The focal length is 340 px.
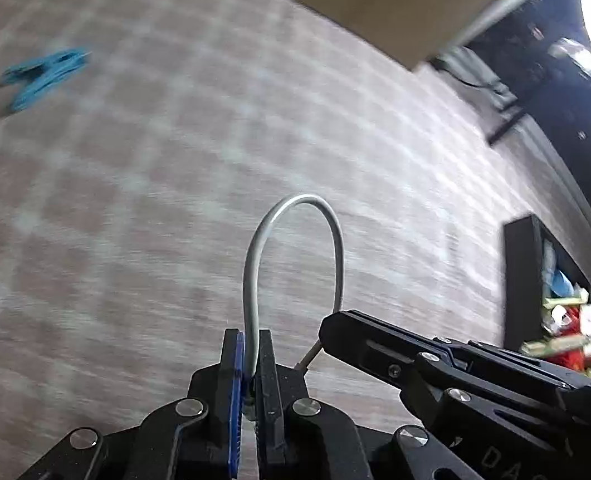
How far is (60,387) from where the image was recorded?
0.120 meters

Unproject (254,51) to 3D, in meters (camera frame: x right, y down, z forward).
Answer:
(-0.026, -0.140, 0.227)

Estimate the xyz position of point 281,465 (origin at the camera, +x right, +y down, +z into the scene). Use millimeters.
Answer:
(-2, 48, 62)

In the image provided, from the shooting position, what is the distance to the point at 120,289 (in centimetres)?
14.6

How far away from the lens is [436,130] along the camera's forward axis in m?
0.314

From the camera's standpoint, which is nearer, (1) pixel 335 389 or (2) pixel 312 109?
(1) pixel 335 389

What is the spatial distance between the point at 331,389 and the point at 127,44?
25.3cm

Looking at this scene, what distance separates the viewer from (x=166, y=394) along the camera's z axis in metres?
0.143

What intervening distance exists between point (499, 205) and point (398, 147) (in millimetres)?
170

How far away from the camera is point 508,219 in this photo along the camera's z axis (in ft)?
1.152

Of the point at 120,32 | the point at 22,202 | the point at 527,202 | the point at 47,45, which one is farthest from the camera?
the point at 527,202

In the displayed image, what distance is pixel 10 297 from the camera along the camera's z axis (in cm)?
11.8

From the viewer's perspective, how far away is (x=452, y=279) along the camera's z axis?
10.43 inches

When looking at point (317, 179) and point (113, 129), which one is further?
point (317, 179)

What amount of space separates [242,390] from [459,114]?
389 millimetres

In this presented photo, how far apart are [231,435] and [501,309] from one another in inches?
12.74

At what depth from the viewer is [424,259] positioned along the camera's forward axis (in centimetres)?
25.2

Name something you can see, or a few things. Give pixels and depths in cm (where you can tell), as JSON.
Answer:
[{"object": "short white cable", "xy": [253, 273]}, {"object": "blue clothespin", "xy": [46, 77], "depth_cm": 14.5}]
